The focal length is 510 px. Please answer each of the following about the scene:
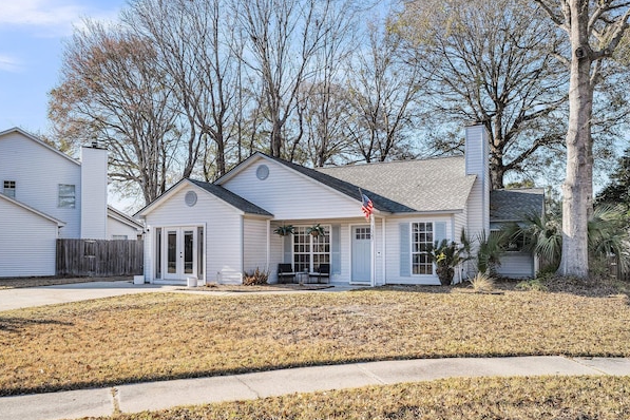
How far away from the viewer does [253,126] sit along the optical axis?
33.0 meters

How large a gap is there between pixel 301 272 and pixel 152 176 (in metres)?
16.1

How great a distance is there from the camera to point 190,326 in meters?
9.49

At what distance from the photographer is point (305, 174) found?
18.5 metres

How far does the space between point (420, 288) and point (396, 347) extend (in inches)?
326

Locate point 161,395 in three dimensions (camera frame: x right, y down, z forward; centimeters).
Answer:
(-163, 198, 552)

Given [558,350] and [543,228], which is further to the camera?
[543,228]

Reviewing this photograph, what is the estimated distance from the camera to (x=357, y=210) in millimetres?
17353

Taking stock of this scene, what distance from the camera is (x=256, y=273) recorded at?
58.3 ft

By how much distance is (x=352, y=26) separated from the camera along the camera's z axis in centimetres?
2944

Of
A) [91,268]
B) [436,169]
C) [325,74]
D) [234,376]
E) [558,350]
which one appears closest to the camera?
[234,376]

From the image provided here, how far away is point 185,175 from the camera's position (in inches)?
1234

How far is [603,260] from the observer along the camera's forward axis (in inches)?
684

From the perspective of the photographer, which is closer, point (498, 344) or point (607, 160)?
point (498, 344)

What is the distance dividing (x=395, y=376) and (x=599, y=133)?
24.3m

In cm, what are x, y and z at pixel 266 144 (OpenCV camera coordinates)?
(-326, -443, 3460)

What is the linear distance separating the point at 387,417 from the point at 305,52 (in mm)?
27260

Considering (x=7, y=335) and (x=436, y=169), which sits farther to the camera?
(x=436, y=169)

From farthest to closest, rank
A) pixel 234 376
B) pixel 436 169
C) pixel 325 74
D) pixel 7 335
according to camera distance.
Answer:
pixel 325 74, pixel 436 169, pixel 7 335, pixel 234 376

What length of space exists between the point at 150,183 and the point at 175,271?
12621 millimetres

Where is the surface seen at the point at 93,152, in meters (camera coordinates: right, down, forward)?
(-11.93, -3.10, 27.89)

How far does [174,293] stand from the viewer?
1527 centimetres

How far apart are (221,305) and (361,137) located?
2314 centimetres
